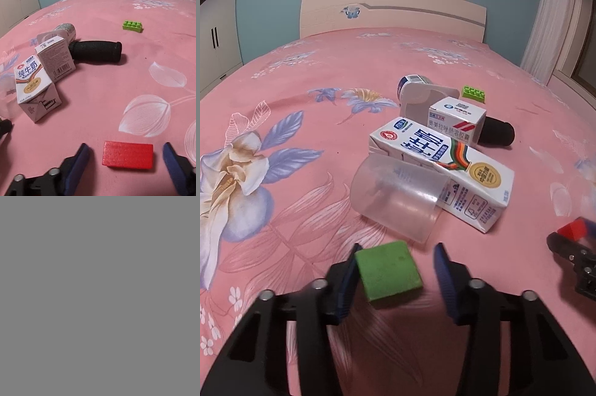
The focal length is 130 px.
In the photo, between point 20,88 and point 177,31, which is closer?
point 20,88

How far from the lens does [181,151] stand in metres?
0.090

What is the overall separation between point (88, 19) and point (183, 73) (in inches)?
13.57

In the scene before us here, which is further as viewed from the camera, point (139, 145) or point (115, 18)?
point (115, 18)

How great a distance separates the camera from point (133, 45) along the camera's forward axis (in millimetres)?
220

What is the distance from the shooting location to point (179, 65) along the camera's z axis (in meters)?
0.163

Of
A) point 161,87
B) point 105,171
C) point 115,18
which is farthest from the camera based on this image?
point 115,18

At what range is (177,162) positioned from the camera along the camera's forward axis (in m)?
0.069

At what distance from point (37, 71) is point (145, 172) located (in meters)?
0.178

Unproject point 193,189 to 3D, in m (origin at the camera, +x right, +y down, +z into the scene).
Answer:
(0.051, 0.051, 0.045)

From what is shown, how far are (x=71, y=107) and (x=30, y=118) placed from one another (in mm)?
53

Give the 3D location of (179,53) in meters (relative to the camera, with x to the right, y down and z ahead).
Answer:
(0.134, -0.082, 0.183)

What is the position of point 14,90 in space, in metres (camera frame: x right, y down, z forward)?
(-0.153, -0.019, 0.201)

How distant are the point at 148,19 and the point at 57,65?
29.1 centimetres

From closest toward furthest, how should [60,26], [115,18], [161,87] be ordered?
[161,87] < [60,26] < [115,18]

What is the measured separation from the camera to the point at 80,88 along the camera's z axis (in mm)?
173

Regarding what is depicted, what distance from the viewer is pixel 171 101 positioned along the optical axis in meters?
0.126

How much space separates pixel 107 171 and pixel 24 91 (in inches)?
5.12

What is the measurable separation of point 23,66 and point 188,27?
1.305 ft

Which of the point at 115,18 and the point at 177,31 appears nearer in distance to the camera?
the point at 177,31

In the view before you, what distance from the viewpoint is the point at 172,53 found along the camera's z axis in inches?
7.35

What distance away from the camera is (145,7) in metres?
0.410

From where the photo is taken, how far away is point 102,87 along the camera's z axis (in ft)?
0.545
